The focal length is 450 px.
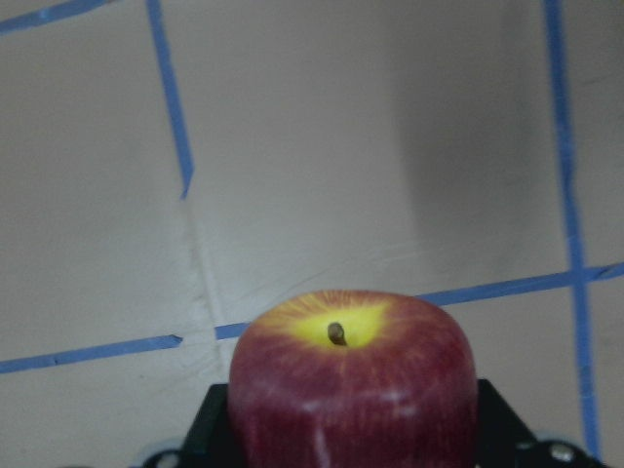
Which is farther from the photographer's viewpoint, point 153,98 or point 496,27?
point 153,98

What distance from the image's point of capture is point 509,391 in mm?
334

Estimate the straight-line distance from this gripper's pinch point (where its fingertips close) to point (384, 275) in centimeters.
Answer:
17.5

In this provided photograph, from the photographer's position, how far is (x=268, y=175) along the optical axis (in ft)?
1.066

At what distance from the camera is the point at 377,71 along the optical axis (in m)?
0.306

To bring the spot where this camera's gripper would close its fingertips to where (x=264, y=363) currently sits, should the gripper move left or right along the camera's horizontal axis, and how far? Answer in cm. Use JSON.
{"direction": "left", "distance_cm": 2.6}

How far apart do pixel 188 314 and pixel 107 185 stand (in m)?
0.114

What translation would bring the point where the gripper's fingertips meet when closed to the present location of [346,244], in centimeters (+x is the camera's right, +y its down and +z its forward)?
(1.2, -5.0, 16.8)

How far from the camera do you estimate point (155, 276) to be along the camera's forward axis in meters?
0.346

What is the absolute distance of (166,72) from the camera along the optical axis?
320 mm

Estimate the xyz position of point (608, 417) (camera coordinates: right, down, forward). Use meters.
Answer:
(0.216, 0.135, 0.331)

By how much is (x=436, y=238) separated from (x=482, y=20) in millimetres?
146

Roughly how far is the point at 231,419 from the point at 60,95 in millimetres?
298

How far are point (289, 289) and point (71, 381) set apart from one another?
0.651ft

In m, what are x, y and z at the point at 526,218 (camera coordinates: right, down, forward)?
(0.146, -0.010, 0.312)

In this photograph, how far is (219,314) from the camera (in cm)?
34.6

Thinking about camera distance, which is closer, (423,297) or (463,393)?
(463,393)

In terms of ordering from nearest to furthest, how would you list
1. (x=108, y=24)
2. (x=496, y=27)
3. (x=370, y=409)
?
1. (x=370, y=409)
2. (x=496, y=27)
3. (x=108, y=24)

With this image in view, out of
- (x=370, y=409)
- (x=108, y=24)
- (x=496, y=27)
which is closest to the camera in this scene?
(x=370, y=409)

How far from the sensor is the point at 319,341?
137mm

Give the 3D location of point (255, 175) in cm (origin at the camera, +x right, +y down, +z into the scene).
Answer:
(-4.2, -4.2, 32.6)

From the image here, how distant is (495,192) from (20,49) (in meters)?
0.354

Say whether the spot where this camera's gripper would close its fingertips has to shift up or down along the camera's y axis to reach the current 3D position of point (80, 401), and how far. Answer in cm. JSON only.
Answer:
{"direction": "down", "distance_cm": 8.0}

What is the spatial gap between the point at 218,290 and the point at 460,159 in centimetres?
19.8

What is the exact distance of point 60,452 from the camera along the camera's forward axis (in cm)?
38.2

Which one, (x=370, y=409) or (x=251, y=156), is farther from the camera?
(x=251, y=156)

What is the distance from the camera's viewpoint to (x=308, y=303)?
16.1 centimetres
